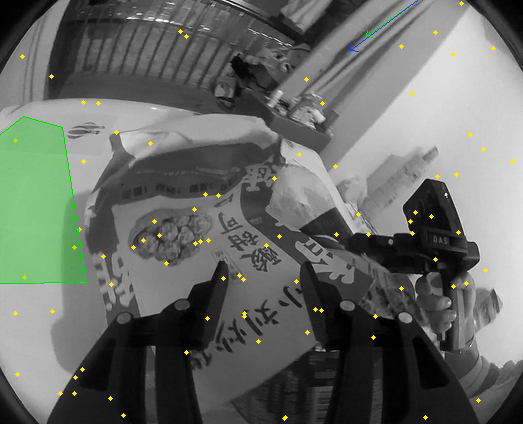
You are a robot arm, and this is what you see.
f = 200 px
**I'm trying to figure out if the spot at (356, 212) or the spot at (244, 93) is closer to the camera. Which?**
From the camera's viewpoint, the closer of the spot at (356, 212) and the spot at (244, 93) is the spot at (244, 93).

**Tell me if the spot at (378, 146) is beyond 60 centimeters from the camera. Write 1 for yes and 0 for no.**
1

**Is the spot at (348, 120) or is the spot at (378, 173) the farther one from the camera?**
Of the spot at (348, 120) and the spot at (378, 173), the one farther from the camera is the spot at (378, 173).

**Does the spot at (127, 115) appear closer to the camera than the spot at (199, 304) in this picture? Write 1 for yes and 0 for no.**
0

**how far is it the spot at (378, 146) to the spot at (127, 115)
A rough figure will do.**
The spot at (378, 146) and the spot at (127, 115) are 155 centimeters apart.

